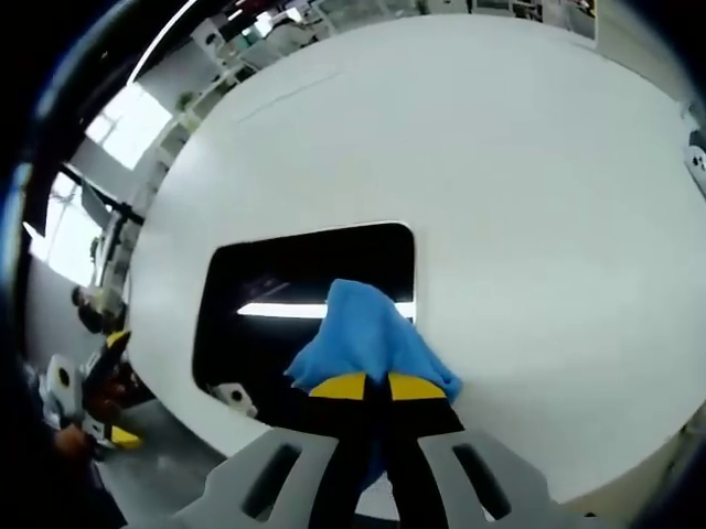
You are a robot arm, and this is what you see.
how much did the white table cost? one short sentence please i can't tell the table's price from a photo.
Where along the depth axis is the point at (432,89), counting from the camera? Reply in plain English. 217 mm or so.
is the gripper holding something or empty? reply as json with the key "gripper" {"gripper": "holding something"}
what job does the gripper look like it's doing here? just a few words wiping a shiny black surface
